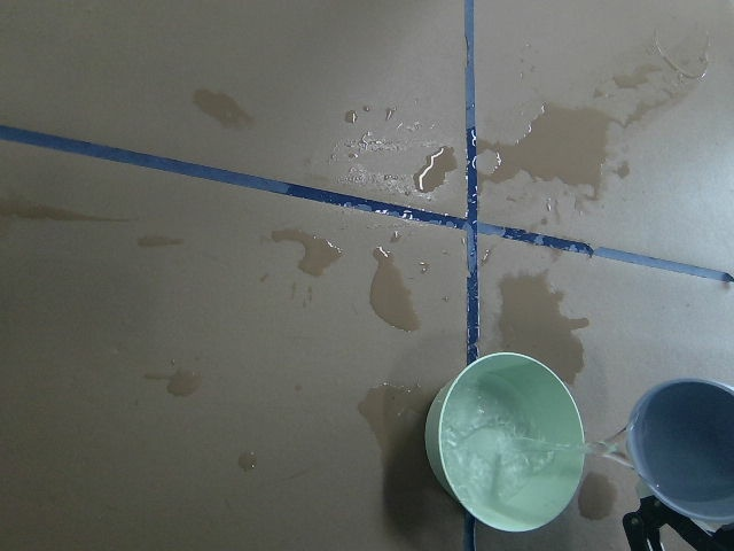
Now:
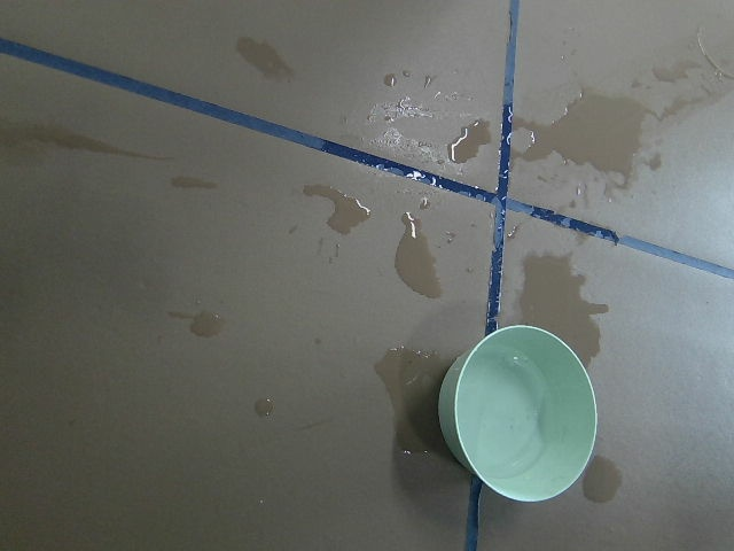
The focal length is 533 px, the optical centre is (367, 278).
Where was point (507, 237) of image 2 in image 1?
[481, 261]
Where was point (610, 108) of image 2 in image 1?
[574, 121]
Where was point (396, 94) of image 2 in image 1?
[358, 130]
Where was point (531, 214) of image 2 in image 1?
[503, 235]
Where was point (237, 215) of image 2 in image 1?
[207, 268]
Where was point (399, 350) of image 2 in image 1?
[381, 388]
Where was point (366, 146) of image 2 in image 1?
[332, 185]
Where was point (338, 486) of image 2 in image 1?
[330, 532]
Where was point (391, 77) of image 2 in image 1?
[352, 113]
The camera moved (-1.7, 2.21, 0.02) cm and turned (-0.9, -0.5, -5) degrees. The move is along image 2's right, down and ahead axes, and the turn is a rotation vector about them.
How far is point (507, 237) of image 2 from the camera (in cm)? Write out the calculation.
In image 1: (481, 261)
Lens distortion: small
With the camera's turn undone = (481, 261) rotated by (0.9, 0.5, 5) degrees = (487, 263)
Disparity in y = 263 - 237 = 26 px
Pixels from centre = 263 - 278 = -15 px
Depth = (focal length * move down - pixels from centre * move ahead) / disparity = (533 * 2.21 - (-15) * 0.02) / 26 = (1177.93 - (-0.3)) / 26 = 1178.23 / 26 = 45.3 cm
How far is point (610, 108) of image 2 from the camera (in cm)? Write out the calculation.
In image 1: (574, 121)
Lens distortion: small
With the camera's turn undone = (574, 121) rotated by (0.9, 0.5, 5) degrees = (594, 130)
Disparity in y = 130 - 108 = 22 px
Pixels from centre = 130 - 278 = -148 px
Depth = (focal length * move down - pixels from centre * move ahead) / disparity = (533 * 2.21 - (-148) * 0.02) / 22 = (1177.93 - (-2.96)) / 22 = 1180.89 / 22 = 53.7 cm
